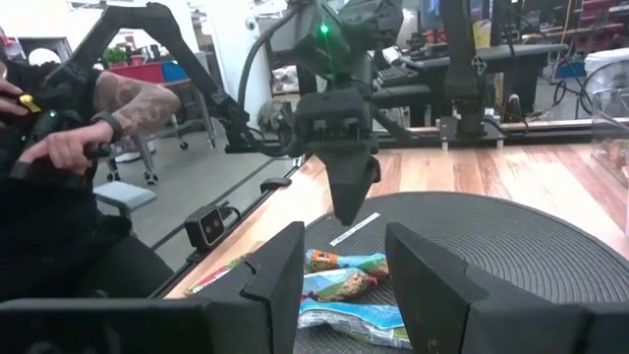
Laterally, the thin white strip lies away from the gripper tips by 7.6 cm to the right.
Projected onto the approach axis, the distance from the fingertips to the thin white strip comes to 32.8 cm.
